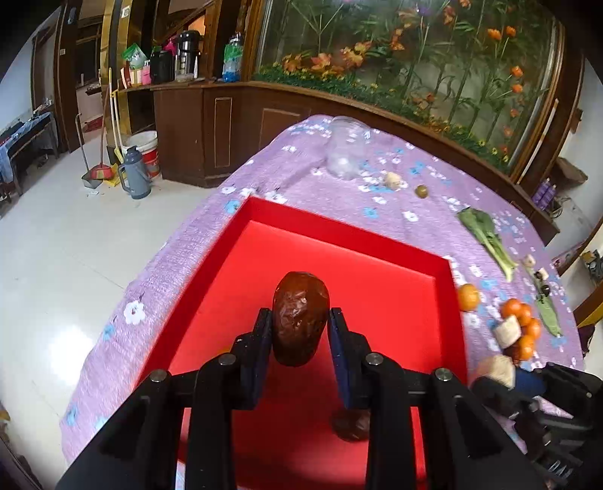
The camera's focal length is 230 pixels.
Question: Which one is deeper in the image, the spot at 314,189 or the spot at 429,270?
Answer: The spot at 314,189

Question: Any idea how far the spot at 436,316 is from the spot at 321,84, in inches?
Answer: 50.3 inches

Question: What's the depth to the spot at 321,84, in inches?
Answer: 39.9 inches

